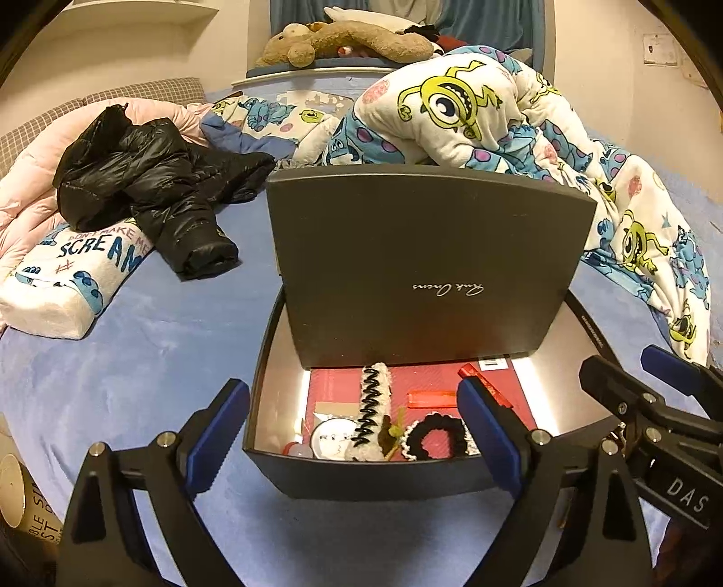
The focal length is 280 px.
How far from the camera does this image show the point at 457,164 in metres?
0.506

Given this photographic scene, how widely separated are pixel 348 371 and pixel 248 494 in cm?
17.6

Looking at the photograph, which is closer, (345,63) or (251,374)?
(251,374)

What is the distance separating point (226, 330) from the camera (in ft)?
1.173

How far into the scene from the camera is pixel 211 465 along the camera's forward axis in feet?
0.225

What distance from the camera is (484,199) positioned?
19.0 centimetres

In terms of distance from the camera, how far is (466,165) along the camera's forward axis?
50.2 centimetres

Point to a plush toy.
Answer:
(343,40)

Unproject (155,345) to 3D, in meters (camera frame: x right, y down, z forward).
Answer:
(-0.287, 0.063, 0.324)

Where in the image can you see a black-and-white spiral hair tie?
[372, 406]

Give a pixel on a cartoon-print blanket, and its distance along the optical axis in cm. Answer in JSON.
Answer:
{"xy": [475, 118], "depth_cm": 45.1}

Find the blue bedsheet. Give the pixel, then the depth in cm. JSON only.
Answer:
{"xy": [149, 361], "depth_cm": 30.2}

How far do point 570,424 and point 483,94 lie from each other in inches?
23.81

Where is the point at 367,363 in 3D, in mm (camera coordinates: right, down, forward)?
(16, 69, 307)

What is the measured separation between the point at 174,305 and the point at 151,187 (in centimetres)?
28.9

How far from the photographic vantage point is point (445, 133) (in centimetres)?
46.6

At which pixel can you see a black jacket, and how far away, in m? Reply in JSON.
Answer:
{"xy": [153, 180], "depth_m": 0.438}

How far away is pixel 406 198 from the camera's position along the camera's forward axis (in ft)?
0.635

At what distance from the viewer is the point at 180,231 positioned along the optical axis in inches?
17.31

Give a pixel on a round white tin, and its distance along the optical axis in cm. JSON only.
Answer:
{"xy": [332, 439], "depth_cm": 23.8}

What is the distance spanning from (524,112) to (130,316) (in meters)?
1.113

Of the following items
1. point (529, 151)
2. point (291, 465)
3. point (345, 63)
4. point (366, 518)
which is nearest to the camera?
point (291, 465)

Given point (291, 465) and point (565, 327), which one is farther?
point (565, 327)
